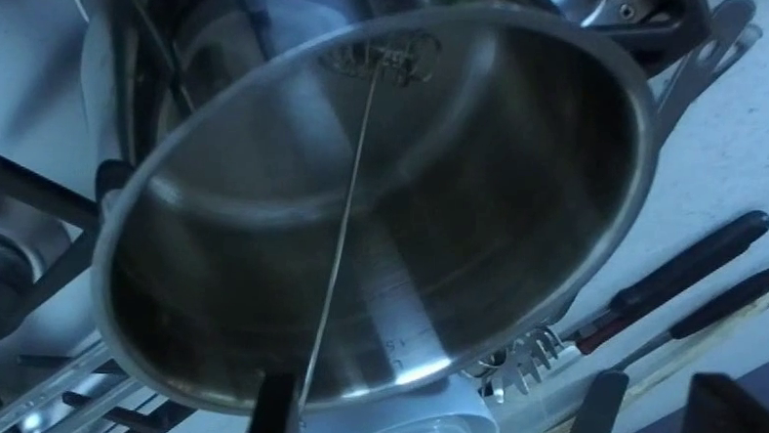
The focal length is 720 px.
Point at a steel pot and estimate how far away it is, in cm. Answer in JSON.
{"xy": [531, 153], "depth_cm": 27.1}
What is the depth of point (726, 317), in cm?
67.8
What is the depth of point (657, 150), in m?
0.214
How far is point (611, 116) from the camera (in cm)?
21.4
